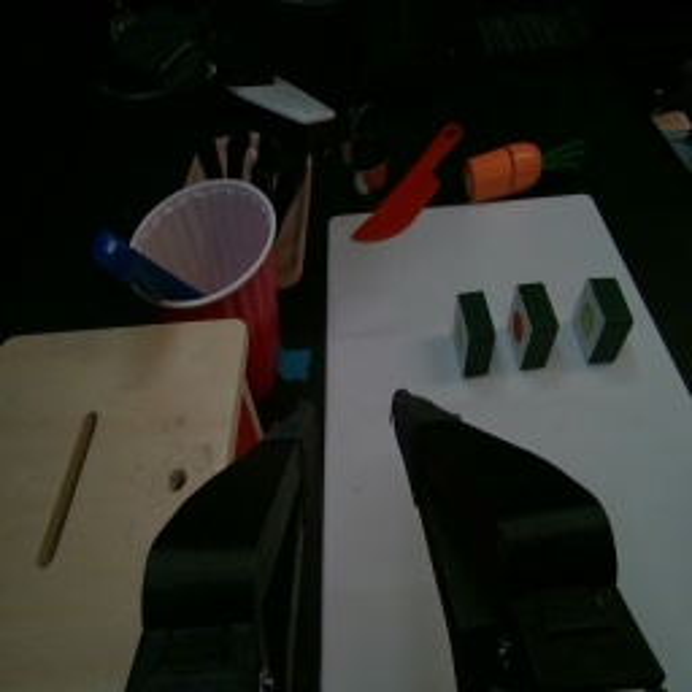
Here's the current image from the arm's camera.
Please tell me the depth of the blue knife at x=122, y=263 as seen from the camera.
[A] 13.7 cm
[B] 19.6 cm
[C] 27.8 cm
[D] 9.7 cm
-> B
Give me the range from the camera to pixel x=179, y=204.
[A] 138.3 cm
[B] 63.5 cm
[C] 301.4 cm
[D] 29.1 cm
-> D
checking depth order, pixel x=541, y=528 or pixel x=363, y=112 nearer the camera?
[A] pixel x=541, y=528
[B] pixel x=363, y=112
-> A
Is pixel x=552, y=93 nearer than 90 cm to the camera or not?
[A] No
[B] Yes
-> B
camera to pixel x=558, y=255 distance pls
[A] 76.1 cm
[B] 36.8 cm
-> B
